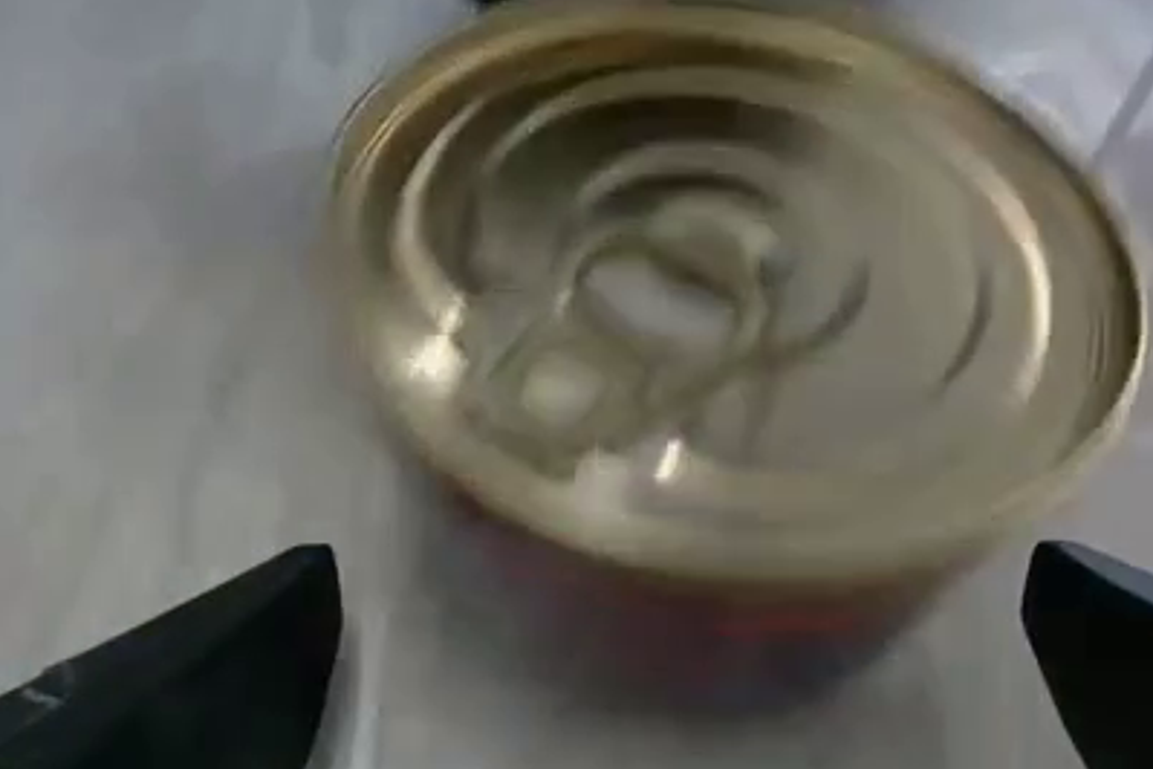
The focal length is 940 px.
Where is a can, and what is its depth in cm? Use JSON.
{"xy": [593, 235], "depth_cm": 9.0}
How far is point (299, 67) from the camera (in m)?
0.175
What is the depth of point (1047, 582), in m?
0.104
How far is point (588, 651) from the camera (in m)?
0.112
